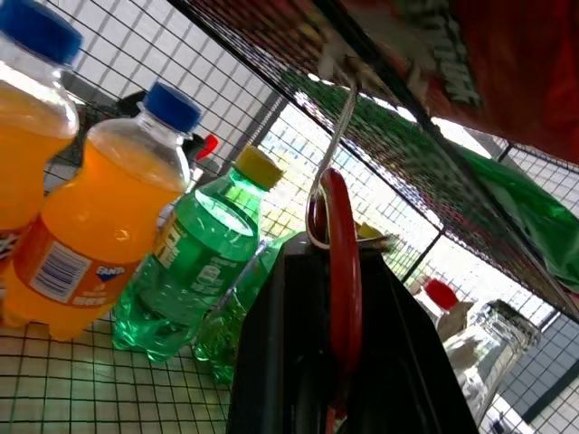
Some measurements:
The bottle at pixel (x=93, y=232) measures 5.8 centimetres across.
